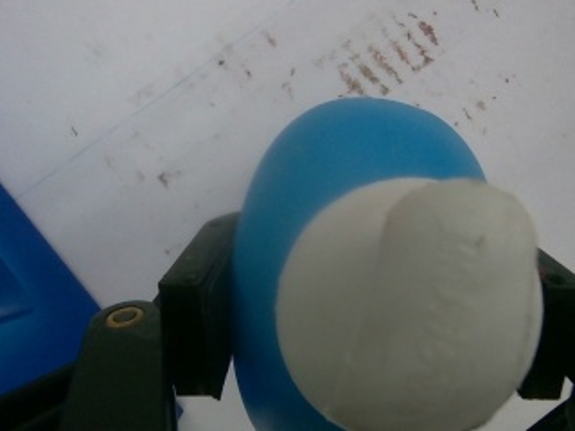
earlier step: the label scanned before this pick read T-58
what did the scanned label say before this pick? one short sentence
the label said T-58.
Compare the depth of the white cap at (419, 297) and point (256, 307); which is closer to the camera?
white cap at (419, 297)
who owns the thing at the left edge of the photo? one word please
unknown
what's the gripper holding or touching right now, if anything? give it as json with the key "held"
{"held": "blue object with a rounded white top"}
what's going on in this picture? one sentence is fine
a black gripper has its jaws around a blue object with a rounded white top, above a pale surface with brownish marks, and part of another blue item shows at the left.
